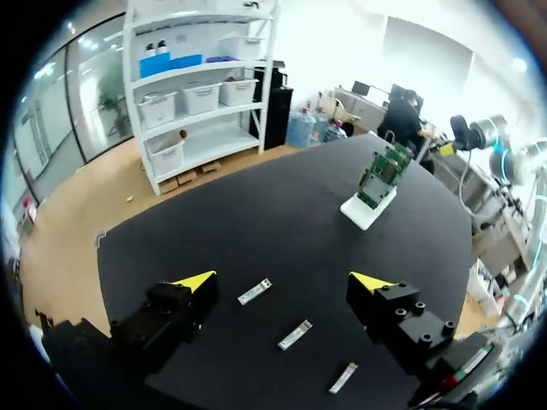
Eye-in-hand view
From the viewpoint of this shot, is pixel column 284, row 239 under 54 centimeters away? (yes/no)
Yes.
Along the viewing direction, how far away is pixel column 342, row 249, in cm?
It's 32.1 centimeters away.
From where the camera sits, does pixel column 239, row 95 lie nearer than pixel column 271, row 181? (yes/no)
No.
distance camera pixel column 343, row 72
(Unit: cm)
Approximately 228.4 centimeters.
